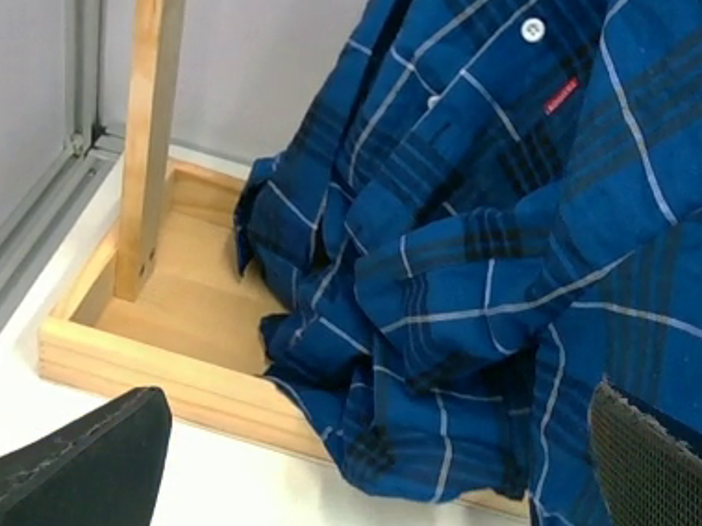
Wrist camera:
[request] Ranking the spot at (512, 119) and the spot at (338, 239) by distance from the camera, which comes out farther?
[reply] spot at (338, 239)
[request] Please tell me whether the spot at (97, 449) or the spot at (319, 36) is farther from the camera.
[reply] spot at (319, 36)
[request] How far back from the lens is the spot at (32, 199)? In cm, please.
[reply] 69.4
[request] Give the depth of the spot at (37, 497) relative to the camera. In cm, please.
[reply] 9.4
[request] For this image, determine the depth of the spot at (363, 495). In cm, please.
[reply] 50.1
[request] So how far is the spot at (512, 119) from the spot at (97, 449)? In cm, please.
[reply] 38.3
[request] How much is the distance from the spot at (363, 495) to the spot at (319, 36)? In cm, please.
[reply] 44.7
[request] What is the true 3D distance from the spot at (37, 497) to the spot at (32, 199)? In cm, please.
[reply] 66.0
